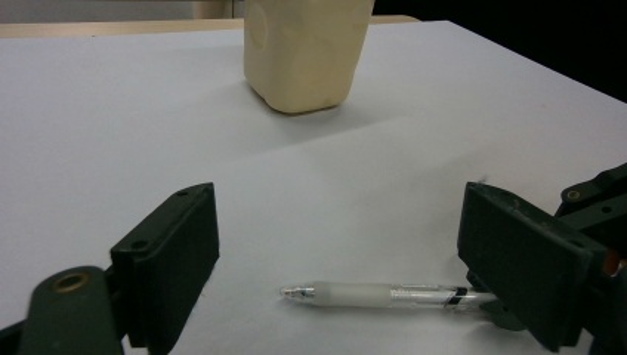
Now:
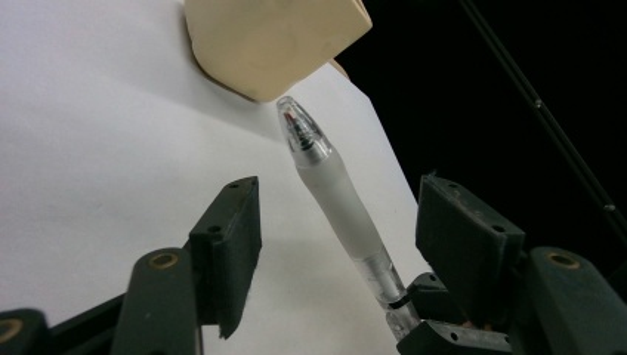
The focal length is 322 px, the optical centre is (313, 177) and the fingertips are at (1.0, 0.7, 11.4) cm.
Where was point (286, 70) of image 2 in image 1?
[338, 67]
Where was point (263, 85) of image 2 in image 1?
[330, 90]
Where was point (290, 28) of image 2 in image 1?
[317, 38]
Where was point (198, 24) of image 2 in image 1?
[261, 84]
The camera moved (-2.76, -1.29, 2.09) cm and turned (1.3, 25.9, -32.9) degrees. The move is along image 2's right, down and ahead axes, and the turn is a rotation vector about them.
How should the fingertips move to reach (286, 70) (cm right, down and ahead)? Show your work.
Match in image 1: (338, 67)
Lens distortion: small
With the camera's turn undone = (338, 67) rotated by (-1.3, -25.9, 32.9) degrees = (253, 62)
Shift in x = 253 − 286 = -33 px
Pixels from centre = 253 − 313 = -60 px
Depth = (focal length × move right − pixels from centre × move ahead) ÷ shift = (322 × (-2.76) − (-60) × 2.09) ÷ (-33) = (-888.72 − (-125.4)) ÷ (-33) = -763.32 ÷ (-33) = 23.1 cm
Right of the camera = (x − centre x) × depth ÷ focal length = (286 − 313) × 23.1 ÷ 322 = -1.9 cm
Down from the camera = (y − centre y) × depth ÷ focal length = (70 − 177) × 23.1 ÷ 322 = -7.7 cm
Offset = (right, down, depth) − fingertips = (-1.9, -7.7, 23.1) − (1.0, 0.7, 11.4) = (-2.9, -8.4, 11.7) cm
Between the fingers? no
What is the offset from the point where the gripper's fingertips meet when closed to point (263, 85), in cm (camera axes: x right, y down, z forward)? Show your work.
Match in image 1: (330, 90)
Lens distortion: small
With the camera's turn undone = (330, 90) rotated by (-1.3, -25.9, 32.9) degrees = (233, 76)
Shift in x = 233 − 263 = -30 px
Pixels from centre = 233 − 313 = -80 px
Depth = (focal length × move right − pixels from centre × move ahead) ÷ shift = (322 × (-2.76) − (-80) × 2.09) ÷ (-30) = (-888.72 − (-167.2)) ÷ (-30) = -721.52 ÷ (-30) = 24.1 cm
Right of the camera = (x − centre x) × depth ÷ focal length = (263 − 313) × 24.1 ÷ 322 = -3.7 cm
Down from the camera = (y − centre y) × depth ÷ focal length = (85 − 177) × 24.1 ÷ 322 = -6.9 cm
Offset = (right, down, depth) − fingertips = (-3.7, -6.9, 24.1) − (1.0, 0.7, 11.4) = (-4.7, -7.6, 12.7) cm
Between the fingers? no
